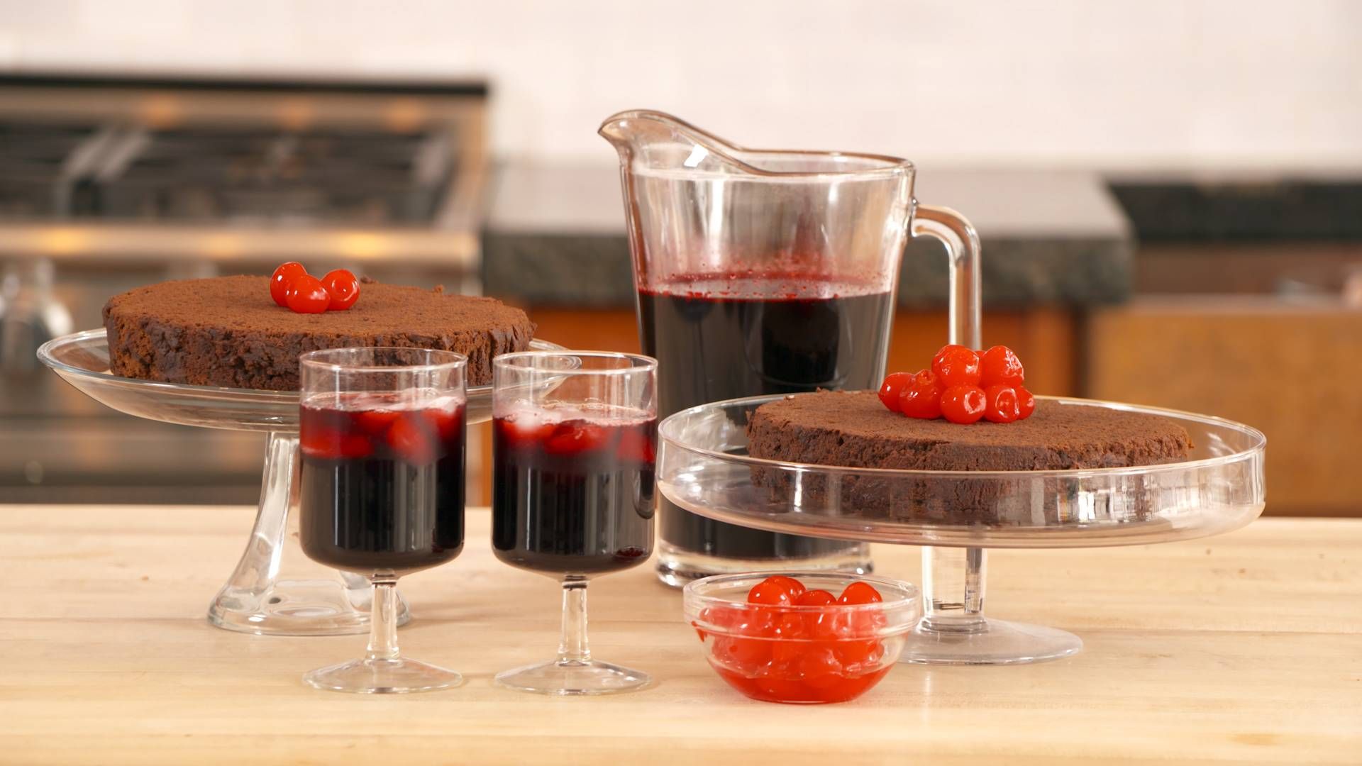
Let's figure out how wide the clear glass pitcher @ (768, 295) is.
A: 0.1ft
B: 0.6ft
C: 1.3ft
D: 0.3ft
B
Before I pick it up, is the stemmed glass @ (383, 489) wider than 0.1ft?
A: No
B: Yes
B
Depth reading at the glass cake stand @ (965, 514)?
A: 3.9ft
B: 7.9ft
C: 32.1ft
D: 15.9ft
A
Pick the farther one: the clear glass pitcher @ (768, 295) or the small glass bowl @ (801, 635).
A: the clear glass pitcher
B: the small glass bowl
A
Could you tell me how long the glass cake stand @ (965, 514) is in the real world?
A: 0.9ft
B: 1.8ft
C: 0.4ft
A
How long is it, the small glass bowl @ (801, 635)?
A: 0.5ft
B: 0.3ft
B
